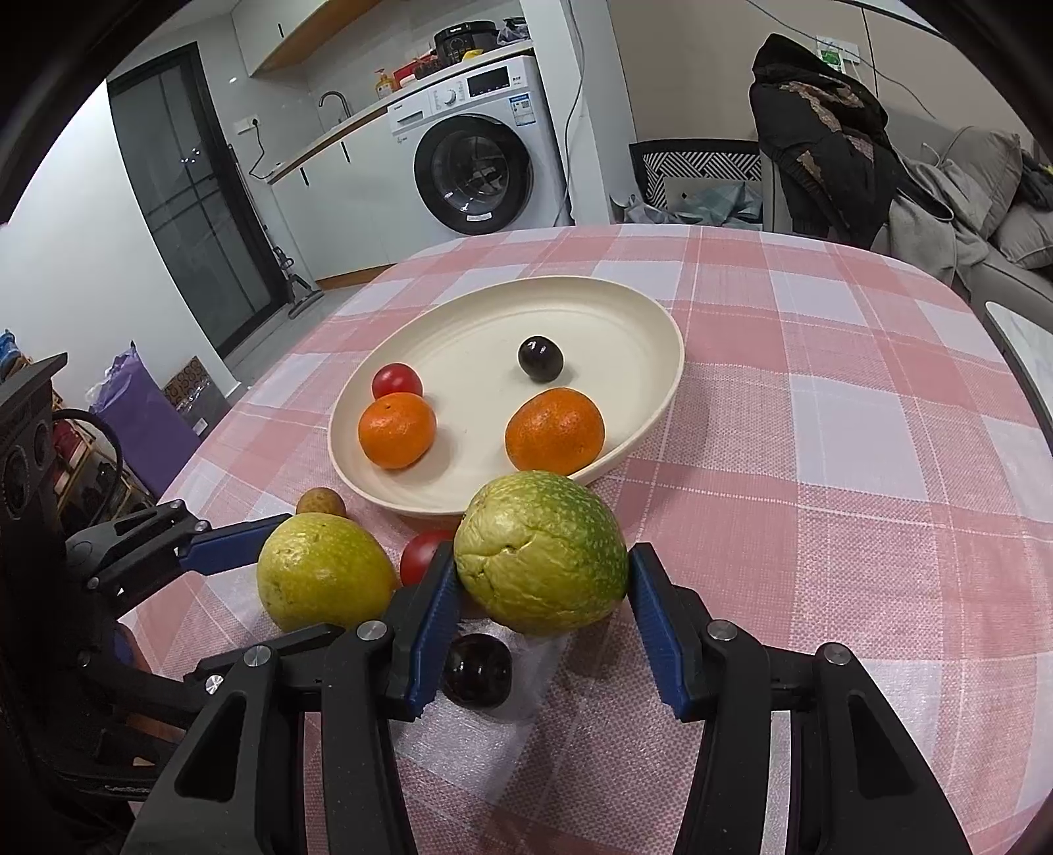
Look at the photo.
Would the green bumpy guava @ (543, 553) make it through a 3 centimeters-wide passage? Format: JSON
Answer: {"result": false}
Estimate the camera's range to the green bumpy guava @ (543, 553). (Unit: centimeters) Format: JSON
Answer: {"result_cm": 9.6}
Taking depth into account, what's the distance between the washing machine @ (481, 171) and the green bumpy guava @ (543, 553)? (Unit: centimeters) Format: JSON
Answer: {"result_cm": 172.5}
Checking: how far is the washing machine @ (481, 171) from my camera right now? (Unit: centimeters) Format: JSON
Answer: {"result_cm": 133.2}
